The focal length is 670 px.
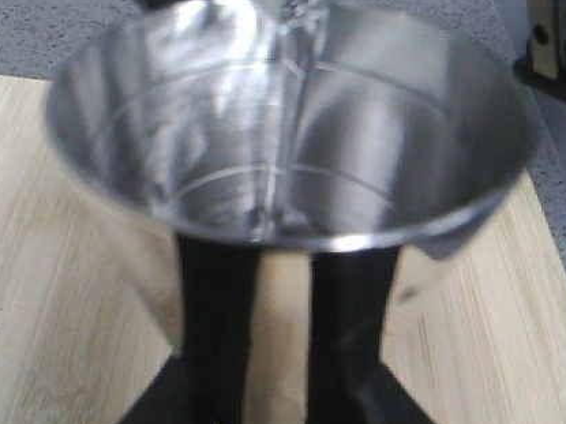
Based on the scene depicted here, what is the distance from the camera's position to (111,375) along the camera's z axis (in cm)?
20.0

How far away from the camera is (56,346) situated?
203 millimetres

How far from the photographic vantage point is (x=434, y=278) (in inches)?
2.63

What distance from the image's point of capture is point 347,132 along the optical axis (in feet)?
0.329

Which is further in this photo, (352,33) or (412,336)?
(412,336)

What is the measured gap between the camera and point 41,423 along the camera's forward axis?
0.187m

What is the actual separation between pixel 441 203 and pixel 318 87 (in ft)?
0.076

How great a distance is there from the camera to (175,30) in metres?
0.079

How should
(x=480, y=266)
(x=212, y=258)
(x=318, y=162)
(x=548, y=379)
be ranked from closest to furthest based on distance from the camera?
(x=212, y=258)
(x=318, y=162)
(x=548, y=379)
(x=480, y=266)

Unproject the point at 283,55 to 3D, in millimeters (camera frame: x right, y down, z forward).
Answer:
(0, -20, 86)

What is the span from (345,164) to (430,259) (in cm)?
4.8

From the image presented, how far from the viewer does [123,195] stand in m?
0.077

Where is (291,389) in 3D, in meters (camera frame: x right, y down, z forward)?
(0.001, 0.019, 0.071)

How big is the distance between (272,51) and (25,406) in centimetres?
14.6

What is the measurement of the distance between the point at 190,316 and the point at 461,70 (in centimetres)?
4.6

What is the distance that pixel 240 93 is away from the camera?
0.087 m

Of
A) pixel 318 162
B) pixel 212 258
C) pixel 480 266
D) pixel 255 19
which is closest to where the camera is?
pixel 212 258

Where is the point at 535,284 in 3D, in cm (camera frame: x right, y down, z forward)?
(9.2, 2.6, 24.9)

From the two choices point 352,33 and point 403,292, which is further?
point 352,33

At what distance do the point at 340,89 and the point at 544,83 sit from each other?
0.067 metres

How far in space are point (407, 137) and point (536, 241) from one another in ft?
0.620

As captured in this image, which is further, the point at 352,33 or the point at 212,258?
the point at 352,33

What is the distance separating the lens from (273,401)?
73 millimetres
